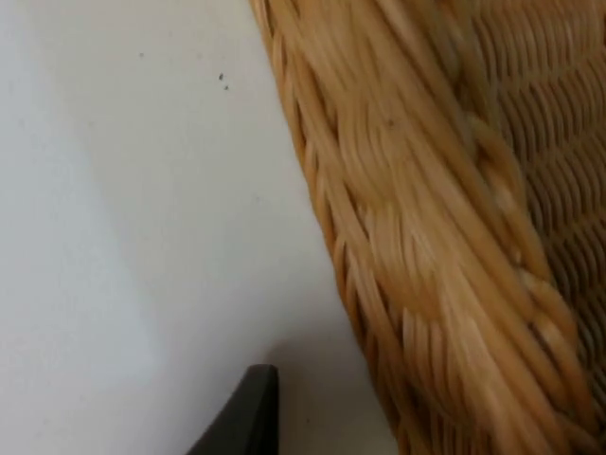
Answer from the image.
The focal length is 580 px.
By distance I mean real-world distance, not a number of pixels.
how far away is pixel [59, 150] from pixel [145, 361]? 4.7 cm
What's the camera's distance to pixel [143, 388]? 12.3 cm
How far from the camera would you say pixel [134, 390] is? 12.2 cm
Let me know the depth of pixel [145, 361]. 12.4 cm
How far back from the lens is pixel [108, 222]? 12.4 cm
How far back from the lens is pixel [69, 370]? 11.6 cm
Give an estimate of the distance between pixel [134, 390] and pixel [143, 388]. 0.2 cm
